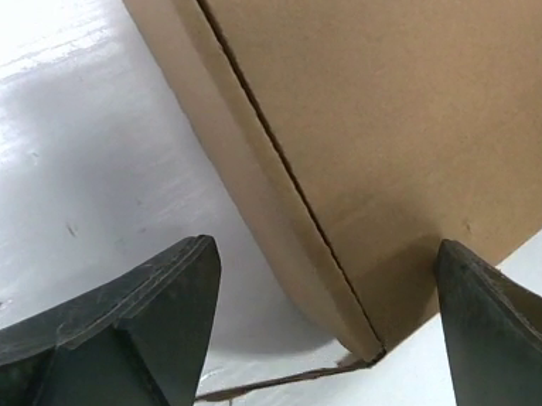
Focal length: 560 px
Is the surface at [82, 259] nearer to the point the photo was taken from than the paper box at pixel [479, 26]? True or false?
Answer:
false
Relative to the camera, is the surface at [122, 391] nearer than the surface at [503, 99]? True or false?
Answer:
true
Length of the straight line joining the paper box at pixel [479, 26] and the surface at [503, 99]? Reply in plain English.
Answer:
That's roughly 2.1 cm.
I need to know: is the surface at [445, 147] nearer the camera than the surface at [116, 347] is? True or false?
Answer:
false
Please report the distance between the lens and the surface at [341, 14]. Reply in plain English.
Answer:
Somewhere near 12.7 cm.
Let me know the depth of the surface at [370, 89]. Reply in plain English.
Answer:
13.3 cm or so.
